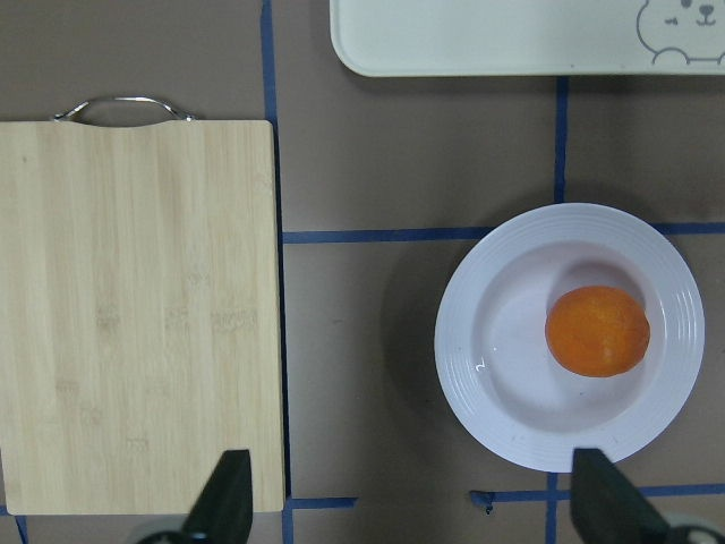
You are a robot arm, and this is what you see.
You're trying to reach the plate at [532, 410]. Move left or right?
Right.
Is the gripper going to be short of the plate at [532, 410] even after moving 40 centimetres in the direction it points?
No.
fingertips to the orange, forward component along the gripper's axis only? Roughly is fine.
Roughly 23 centimetres.
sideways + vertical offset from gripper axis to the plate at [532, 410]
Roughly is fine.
13 centimetres to the right, 9 centimetres down.
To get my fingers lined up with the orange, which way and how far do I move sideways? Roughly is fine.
16 centimetres to the right.
